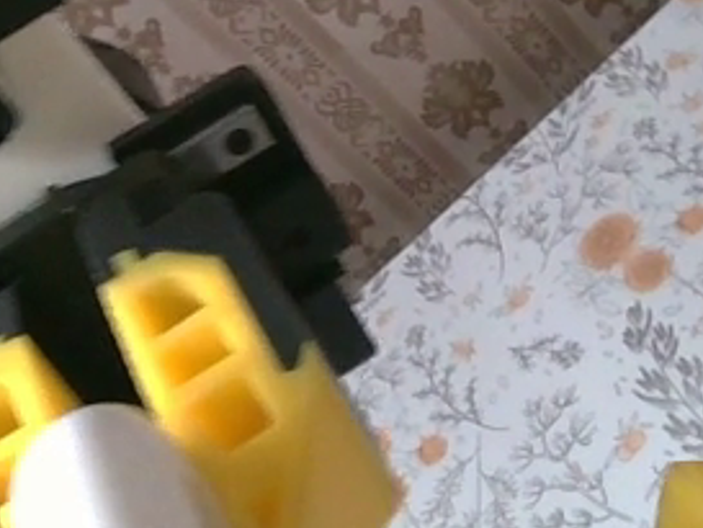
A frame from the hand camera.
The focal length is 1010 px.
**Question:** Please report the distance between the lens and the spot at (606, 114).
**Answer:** From the viewpoint of this photo, the spot at (606, 114) is 27.0in away.

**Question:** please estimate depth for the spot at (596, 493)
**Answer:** The photo places the spot at (596, 493) at a depth of 20.6in.

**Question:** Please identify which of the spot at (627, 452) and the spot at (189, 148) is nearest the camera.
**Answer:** From the camera's viewpoint, the closer of the spot at (627, 452) and the spot at (189, 148) is the spot at (189, 148).

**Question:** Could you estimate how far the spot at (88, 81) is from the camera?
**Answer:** The depth at the spot at (88, 81) is 7.6in.

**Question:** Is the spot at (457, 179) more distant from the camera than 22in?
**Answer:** yes

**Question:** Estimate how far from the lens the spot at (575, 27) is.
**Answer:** In camera coordinates, the spot at (575, 27) has a depth of 30.9in.

